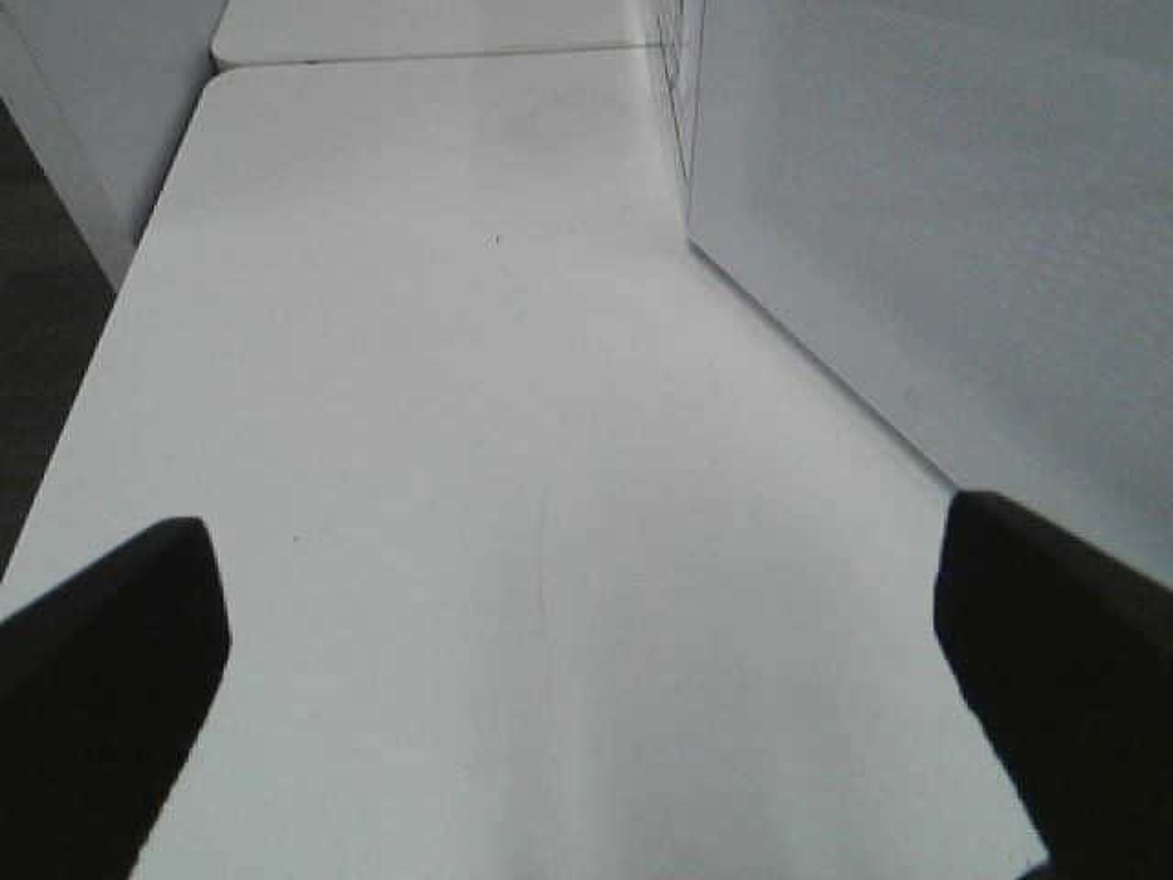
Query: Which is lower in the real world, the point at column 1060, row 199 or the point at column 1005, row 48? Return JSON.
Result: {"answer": "point at column 1060, row 199"}
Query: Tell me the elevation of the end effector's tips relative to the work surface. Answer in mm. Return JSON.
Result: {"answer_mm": 249}
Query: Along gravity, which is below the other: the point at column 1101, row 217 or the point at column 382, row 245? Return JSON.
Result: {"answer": "point at column 382, row 245"}
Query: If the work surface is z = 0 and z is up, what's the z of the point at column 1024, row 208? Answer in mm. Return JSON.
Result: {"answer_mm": 153}
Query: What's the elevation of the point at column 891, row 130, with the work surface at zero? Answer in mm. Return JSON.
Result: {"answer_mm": 150}
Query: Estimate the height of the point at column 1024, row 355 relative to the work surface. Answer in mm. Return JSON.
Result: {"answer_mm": 98}
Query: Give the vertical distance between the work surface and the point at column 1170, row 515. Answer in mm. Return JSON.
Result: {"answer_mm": 81}
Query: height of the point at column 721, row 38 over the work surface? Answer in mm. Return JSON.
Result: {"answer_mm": 141}
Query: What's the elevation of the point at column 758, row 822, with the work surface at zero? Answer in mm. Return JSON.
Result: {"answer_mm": 0}
